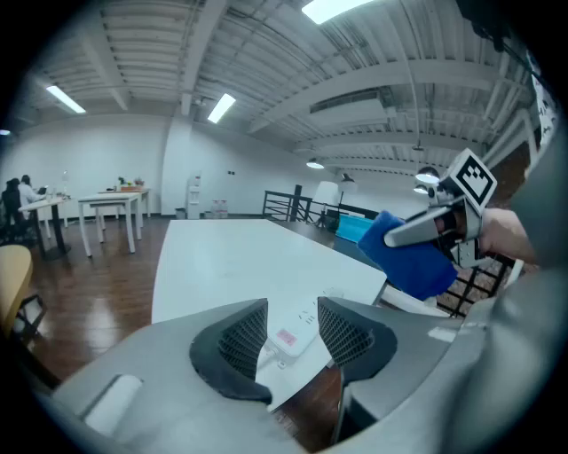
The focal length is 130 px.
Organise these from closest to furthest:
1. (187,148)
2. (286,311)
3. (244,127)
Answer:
1. (286,311)
2. (187,148)
3. (244,127)

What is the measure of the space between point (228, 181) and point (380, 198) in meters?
5.153

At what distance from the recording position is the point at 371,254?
0.189m

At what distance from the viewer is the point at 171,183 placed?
8.679 ft

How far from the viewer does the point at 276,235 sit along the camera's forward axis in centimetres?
63.9

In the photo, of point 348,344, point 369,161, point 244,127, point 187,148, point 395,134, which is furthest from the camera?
point 369,161

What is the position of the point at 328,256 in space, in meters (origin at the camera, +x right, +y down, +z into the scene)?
(0.159, 0.107, 0.489)

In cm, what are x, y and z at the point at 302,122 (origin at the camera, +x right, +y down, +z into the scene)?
(40.0, -277.3, 295.1)

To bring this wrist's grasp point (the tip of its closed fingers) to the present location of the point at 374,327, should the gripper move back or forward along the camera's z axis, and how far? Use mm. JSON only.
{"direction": "back", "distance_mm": 59}

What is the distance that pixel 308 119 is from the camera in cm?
272.2

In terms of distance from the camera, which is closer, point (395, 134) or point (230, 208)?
point (395, 134)

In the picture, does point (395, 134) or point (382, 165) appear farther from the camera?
point (382, 165)

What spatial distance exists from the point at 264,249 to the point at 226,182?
3.888 metres

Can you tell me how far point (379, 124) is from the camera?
7.100ft

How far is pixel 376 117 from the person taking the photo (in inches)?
65.61

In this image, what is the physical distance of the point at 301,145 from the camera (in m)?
4.116

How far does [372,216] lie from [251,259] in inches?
55.98

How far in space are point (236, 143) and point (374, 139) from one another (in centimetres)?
371.8

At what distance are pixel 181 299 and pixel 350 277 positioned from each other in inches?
16.17

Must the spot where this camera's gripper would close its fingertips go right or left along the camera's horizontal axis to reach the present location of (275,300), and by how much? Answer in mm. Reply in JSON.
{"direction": "left", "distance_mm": 30}

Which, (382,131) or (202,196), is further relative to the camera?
(202,196)

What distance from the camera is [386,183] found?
4.046 metres

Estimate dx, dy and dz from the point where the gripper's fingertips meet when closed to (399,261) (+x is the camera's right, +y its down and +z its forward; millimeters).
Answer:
(151, -7, 43)

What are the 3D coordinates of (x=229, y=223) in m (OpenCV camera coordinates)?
(-0.312, -0.025, 0.694)

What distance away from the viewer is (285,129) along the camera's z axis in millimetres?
3479

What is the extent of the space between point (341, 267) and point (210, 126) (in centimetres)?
446.9

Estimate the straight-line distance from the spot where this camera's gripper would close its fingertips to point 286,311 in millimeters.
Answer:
140
